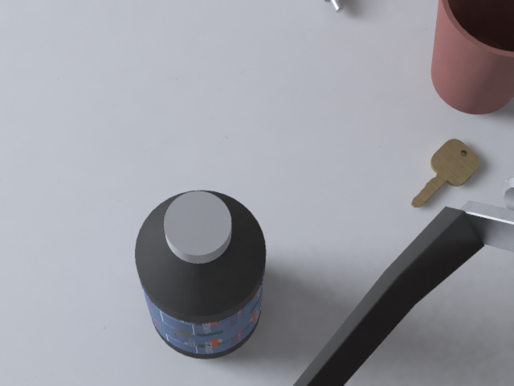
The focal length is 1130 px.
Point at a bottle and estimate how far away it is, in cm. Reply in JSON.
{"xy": [202, 273], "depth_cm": 51.8}
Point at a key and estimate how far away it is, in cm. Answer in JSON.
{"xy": [449, 169], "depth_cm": 66.8}
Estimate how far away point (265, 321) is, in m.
0.640
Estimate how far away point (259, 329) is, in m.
0.638
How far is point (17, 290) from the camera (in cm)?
64.3
